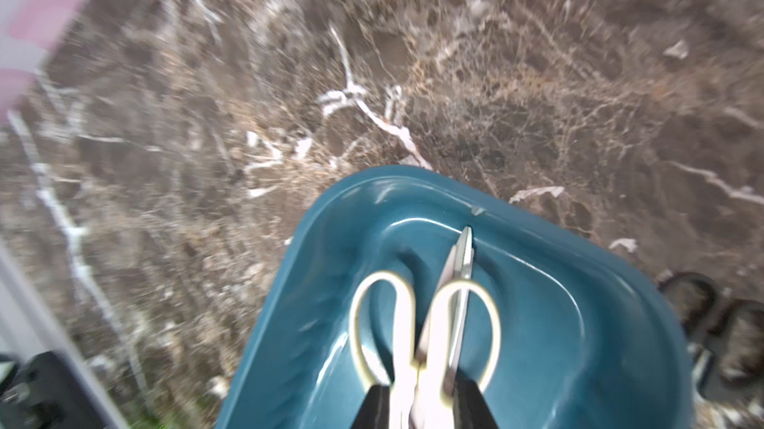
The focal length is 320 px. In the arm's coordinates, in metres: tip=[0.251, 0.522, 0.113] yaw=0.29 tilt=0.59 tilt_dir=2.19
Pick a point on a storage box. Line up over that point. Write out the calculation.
Storage box: pixel (607, 330)
Going straight down, the gripper lands at: (446, 337)
Error right in the picture ≈ 0.078 m
Error up in the picture ≈ 0.006 m
Picture right, in the arm's axes = (cos(yaw), sin(yaw)) = (cos(0.29), sin(0.29)) = (0.958, 0.286)
Picture up, in the arm's axes = (-sin(yaw), cos(yaw)) = (-0.286, 0.958)
Move = error right × picture right + error up × picture up = 0.078 × (0.958, 0.286) + 0.006 × (-0.286, 0.958) = (0.073, 0.028) m
New position = tip + move = (0.251, 0.522) + (0.073, 0.028) = (0.324, 0.550) m
Length of the move = √(0.073² + 0.028²) = 0.078 m
Already lined up (within 0.02 m)? 0.078 ≥ 0.02, so no
